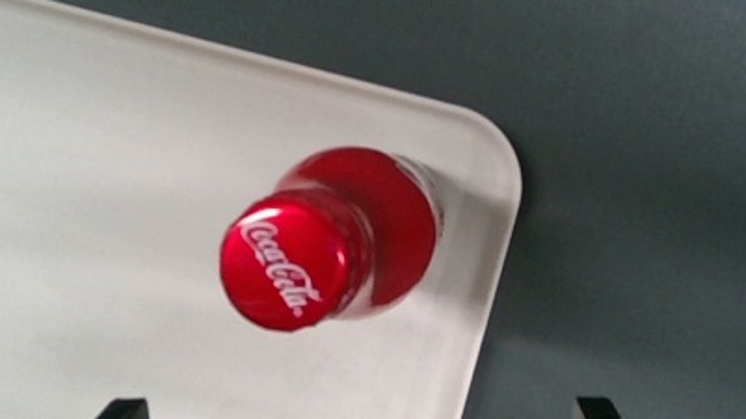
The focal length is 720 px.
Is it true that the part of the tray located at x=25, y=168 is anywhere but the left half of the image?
No
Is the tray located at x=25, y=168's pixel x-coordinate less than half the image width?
Yes
